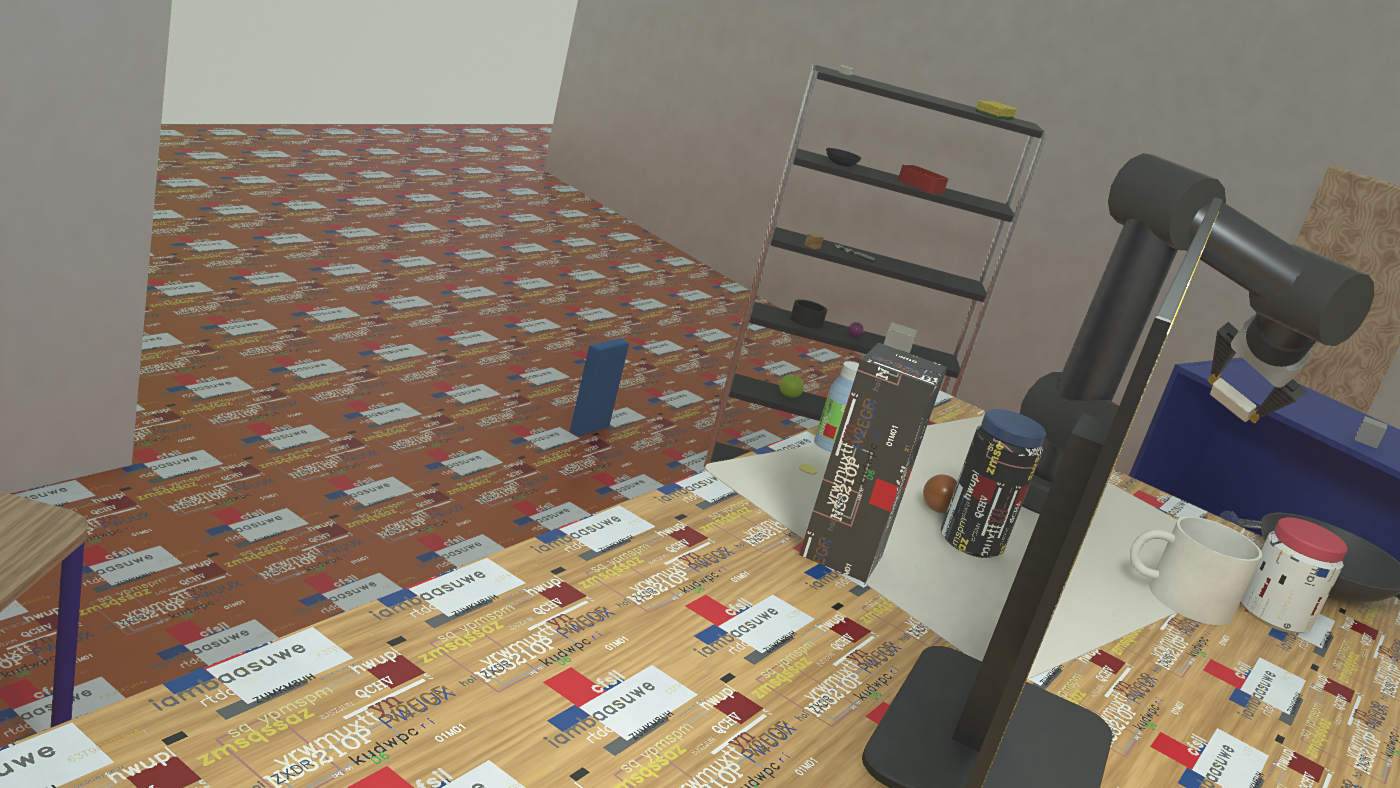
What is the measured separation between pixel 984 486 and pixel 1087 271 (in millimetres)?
3018

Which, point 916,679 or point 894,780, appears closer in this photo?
point 894,780

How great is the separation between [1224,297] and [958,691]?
308.0 cm

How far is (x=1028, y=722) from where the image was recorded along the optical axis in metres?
1.032

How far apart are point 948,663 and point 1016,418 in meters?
0.320

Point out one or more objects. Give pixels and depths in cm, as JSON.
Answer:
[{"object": "block", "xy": [1233, 399], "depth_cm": 160.4}, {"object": "ball", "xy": [939, 492], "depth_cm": 137.3}]

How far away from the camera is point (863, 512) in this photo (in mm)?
1185

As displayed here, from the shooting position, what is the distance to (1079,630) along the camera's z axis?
122.2cm

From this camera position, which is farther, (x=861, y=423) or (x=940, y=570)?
(x=940, y=570)

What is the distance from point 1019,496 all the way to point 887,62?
3.644m

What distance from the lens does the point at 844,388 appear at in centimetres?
145.6

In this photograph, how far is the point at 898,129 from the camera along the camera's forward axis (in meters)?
4.643

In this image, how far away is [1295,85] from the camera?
3.566 m

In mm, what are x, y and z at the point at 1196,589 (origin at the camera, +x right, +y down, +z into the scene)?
(513, 202, 1296)

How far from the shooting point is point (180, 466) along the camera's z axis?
2.868 m

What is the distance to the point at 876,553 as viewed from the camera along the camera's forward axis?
3.926 ft

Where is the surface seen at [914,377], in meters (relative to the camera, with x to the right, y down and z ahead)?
(0.194, -0.015, 1.134)
